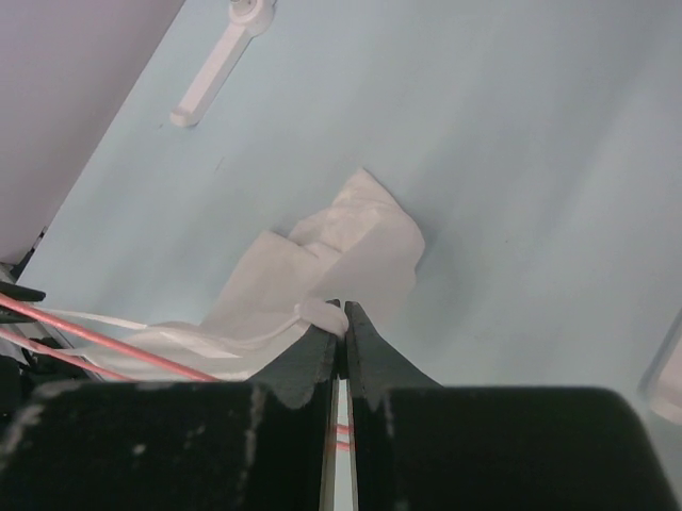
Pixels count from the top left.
Operator: If I'm looking through this camera, how far away is the point at x=605, y=301?
Robot: 34.9cm
Operator: Compare the depth of the point at x=348, y=39 and the point at x=377, y=376; which is closer to the camera?
Robot: The point at x=377, y=376
Operator: which is nearer, the point at x=6, y=129 or the point at x=515, y=52
Robot: The point at x=515, y=52
Operator: How far off is the point at x=610, y=210 from whoever took this picture?
Robot: 36.4cm
